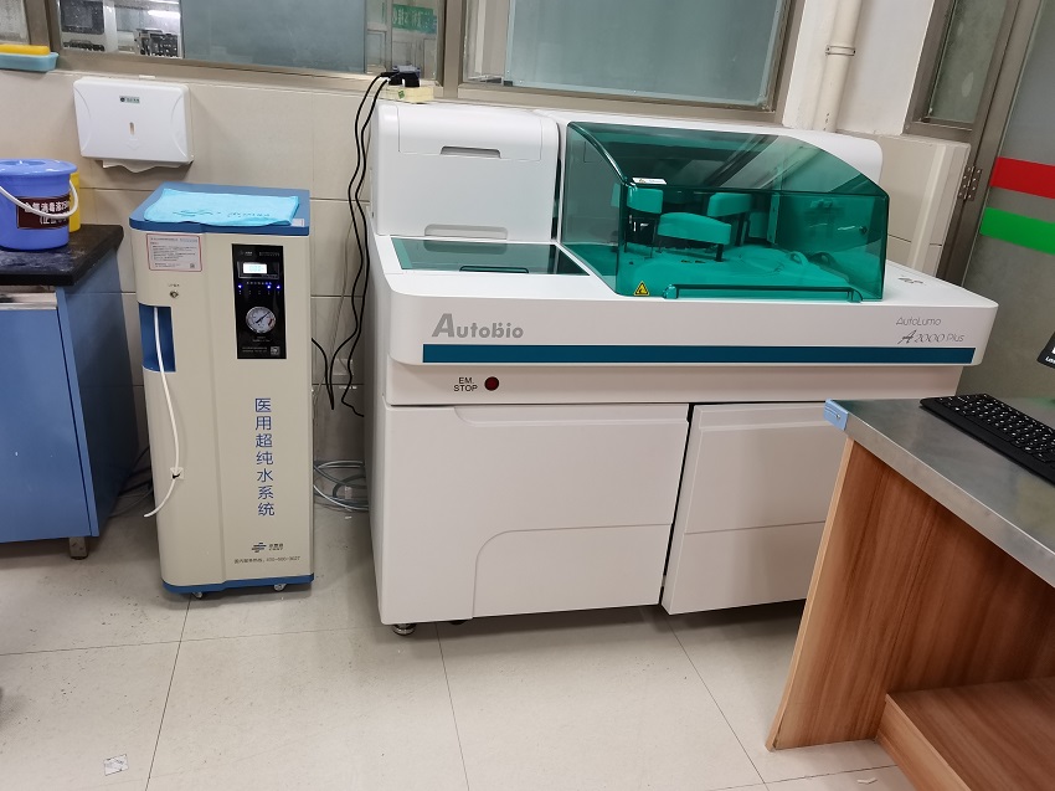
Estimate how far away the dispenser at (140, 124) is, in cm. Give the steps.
Edges: (76, 124), (191, 124)
Real size ≈ 31.3 cm
Size in the image = 191 - 76 = 115 px
Focal length ≈ 820 px
Distance = focal length × real size / size in the image = 820 × 31.3 / 115 = 223.2 cm
